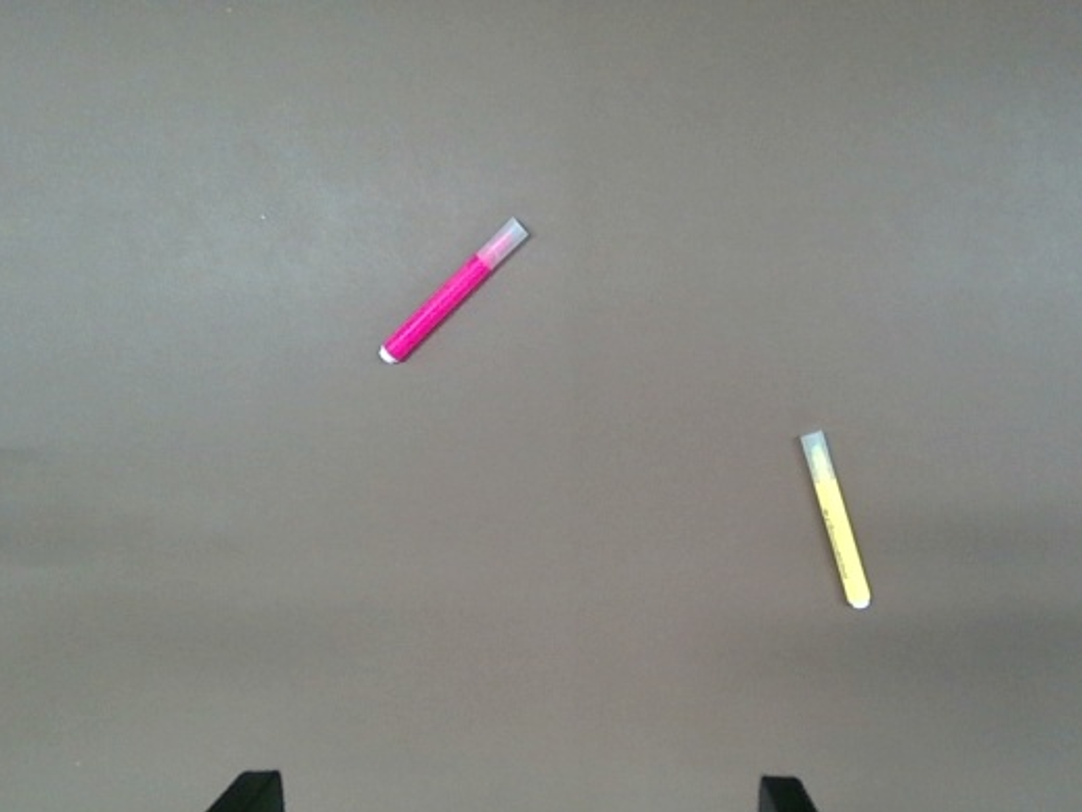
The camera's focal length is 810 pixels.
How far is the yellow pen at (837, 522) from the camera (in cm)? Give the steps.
True span ≈ 13.1 cm
Endpoints: (811, 434), (862, 608)
Apparent span = √((862 − 811)² + (608 − 434)²) = 181 px
Distance from the camera = focal length × true span ÷ apparent span = 810 × 13.1 ÷ 181 = 58.6 cm
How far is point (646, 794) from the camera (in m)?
0.62
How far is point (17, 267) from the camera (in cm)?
57.8
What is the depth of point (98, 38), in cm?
54.2
